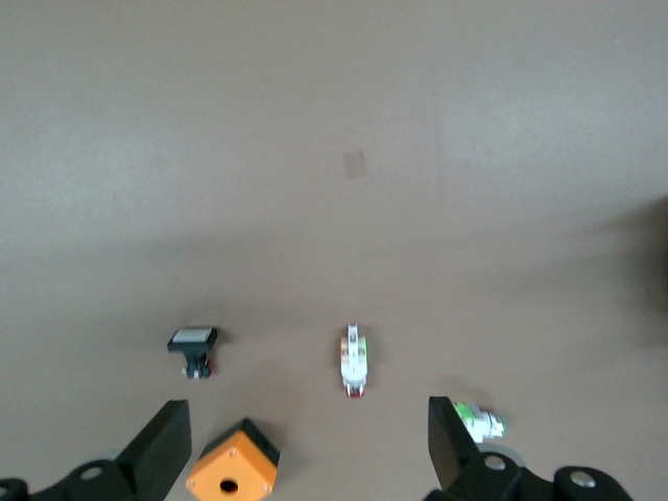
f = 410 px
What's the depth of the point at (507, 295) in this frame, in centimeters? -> 48.4 centimeters
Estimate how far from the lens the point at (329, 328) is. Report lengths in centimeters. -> 49.5 centimeters
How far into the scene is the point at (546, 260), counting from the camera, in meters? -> 0.476 meters
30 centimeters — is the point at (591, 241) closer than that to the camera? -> No
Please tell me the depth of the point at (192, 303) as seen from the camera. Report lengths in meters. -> 0.492 meters
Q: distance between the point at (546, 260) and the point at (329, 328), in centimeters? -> 27.1 centimeters
